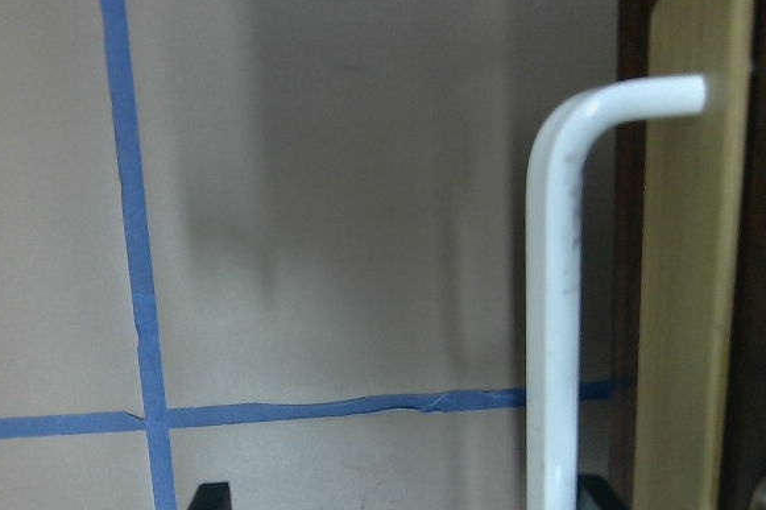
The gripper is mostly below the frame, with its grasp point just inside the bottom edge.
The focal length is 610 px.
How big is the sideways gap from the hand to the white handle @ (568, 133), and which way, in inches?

Right: 1.3 in

